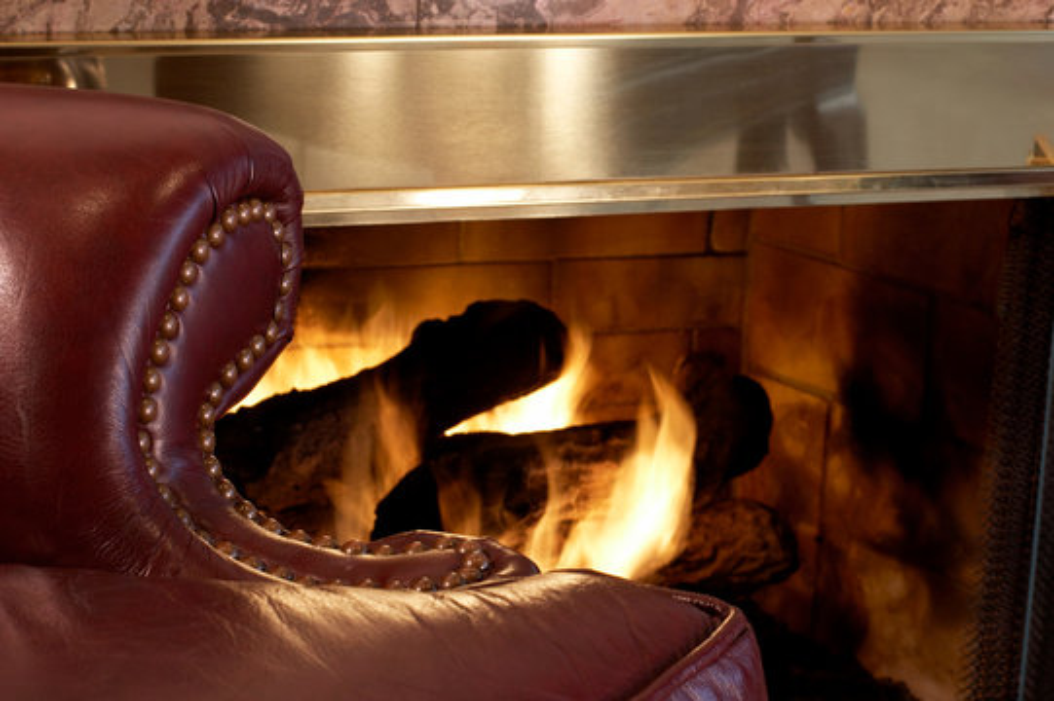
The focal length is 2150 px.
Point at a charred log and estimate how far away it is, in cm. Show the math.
Location: (357, 404)
Endpoints: (232, 478), (560, 322)
Span in pixels = √((560 − 232)² + (478 − 322)²) = 363 px
Actual span ≈ 32.0 cm
Depth = focal length × actual span / span in pixels = 2150 × 32.0 / 363 = 189.5 cm
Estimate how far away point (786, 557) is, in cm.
205.2
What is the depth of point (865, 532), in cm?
208.1
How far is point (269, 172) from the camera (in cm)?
120.5
